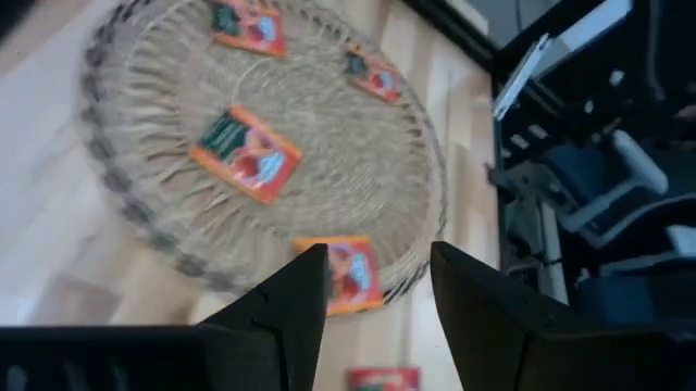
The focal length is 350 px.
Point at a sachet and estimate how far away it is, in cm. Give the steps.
Pixel: (347, 270)
Edges: (331, 237), (347, 312)
Size in the image = √((347 − 331)² + (312 − 237)²) = 77 px
Physical size ≈ 6.7 cm
Depth = focal length × physical size / size in the image = 350 × 6.7 / 77 = 30.5 cm
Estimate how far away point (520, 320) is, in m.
0.06
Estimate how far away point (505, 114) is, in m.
0.62
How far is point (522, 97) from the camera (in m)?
0.68
